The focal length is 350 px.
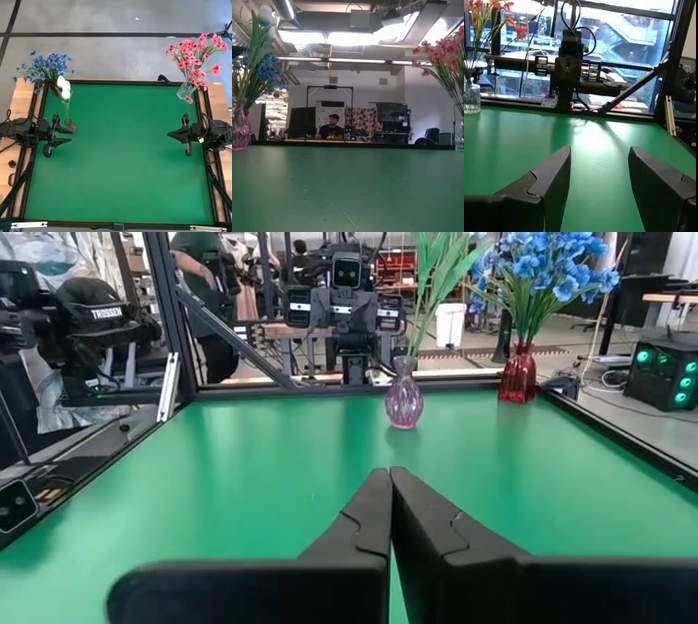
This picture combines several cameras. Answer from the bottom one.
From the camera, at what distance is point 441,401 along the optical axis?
0.73 meters

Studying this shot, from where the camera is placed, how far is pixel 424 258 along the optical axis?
512 millimetres

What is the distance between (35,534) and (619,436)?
2.517 feet

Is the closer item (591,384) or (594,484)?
(594,484)

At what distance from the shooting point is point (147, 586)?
0.04 meters

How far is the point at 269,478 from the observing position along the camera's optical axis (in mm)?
474

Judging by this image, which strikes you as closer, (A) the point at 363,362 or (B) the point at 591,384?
(A) the point at 363,362

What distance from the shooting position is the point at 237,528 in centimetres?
38.2

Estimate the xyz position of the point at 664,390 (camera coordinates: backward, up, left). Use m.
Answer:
(-2.714, 0.269, -2.448)

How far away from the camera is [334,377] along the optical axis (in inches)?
30.51

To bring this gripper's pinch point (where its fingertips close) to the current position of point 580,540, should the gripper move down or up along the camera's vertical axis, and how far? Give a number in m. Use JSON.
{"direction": "down", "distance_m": 0.094}

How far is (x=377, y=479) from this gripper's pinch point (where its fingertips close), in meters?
0.01

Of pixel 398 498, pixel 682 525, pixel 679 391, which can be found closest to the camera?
pixel 398 498

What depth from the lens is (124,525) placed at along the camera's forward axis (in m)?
0.40

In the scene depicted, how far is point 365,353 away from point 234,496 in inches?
16.46

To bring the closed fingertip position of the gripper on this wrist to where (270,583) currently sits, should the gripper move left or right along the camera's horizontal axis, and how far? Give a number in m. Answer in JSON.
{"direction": "left", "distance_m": 0.018}

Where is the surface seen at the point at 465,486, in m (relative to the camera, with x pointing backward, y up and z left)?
(-0.436, -0.076, -0.145)

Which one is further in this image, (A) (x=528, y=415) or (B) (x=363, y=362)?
(B) (x=363, y=362)

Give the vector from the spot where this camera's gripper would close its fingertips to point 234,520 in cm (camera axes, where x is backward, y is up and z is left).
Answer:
(-28.6, -8.8, 13.7)

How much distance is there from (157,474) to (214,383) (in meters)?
0.39

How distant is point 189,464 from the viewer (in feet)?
1.70

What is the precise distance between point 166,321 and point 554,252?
0.69m

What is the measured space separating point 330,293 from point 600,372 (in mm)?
3519

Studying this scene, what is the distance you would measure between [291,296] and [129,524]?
1.271 ft

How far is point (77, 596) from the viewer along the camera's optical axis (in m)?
0.31

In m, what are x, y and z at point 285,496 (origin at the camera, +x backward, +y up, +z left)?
(-0.438, -0.087, 0.077)

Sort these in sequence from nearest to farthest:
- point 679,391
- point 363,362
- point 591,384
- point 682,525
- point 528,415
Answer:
point 682,525 → point 528,415 → point 363,362 → point 679,391 → point 591,384
